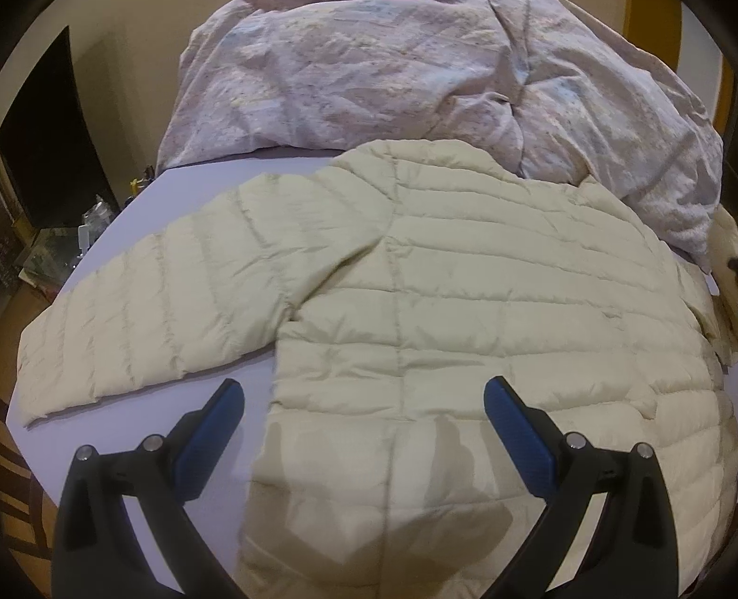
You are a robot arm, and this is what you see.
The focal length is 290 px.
pixel (x=331, y=241) or pixel (x=398, y=445) nearer camera: pixel (x=398, y=445)
depth to pixel (x=312, y=226): 219 millimeters
pixel (x=168, y=328) depth beyond pixel (x=310, y=502): 64 millimeters
